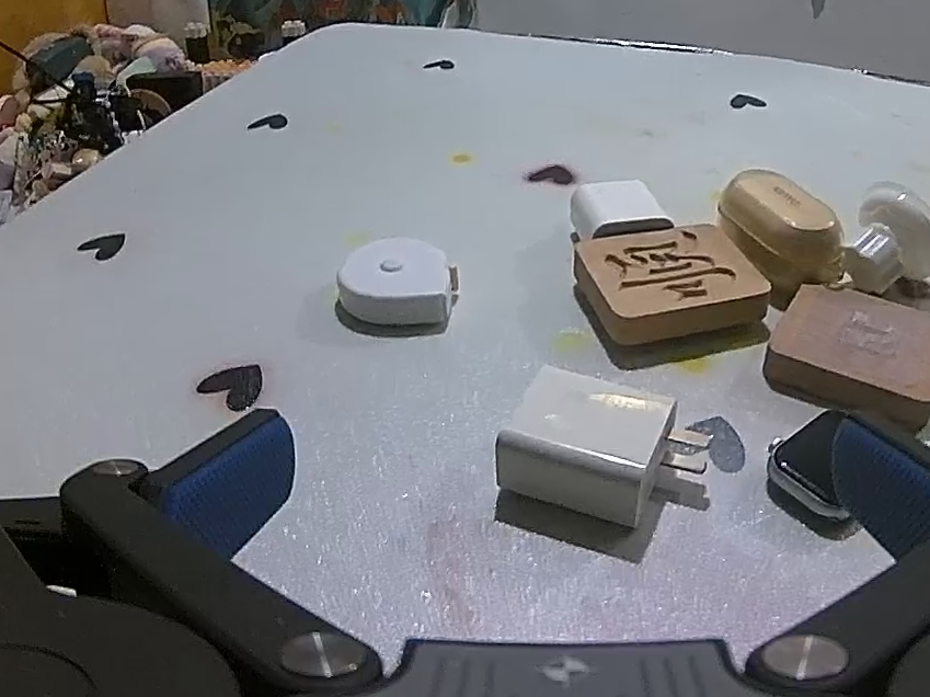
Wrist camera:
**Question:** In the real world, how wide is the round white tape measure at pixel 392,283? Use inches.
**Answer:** ~2.1 in

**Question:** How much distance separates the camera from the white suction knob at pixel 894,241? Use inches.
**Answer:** ~14.4 in

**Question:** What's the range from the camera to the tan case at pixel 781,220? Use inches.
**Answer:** ~14.6 in

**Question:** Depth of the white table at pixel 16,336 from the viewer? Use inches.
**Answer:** ~12.9 in

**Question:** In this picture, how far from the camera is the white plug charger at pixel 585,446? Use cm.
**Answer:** ~25.4 cm

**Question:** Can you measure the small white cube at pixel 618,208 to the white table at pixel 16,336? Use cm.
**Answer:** ~30.5 cm

